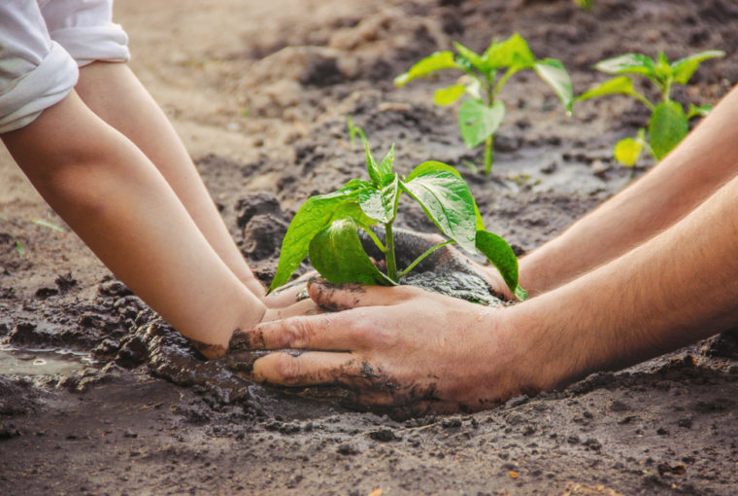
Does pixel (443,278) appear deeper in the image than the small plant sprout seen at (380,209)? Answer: Yes
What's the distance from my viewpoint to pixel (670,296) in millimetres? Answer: 536 mm
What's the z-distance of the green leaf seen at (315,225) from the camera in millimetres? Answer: 590 mm
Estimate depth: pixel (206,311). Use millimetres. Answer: 586 mm
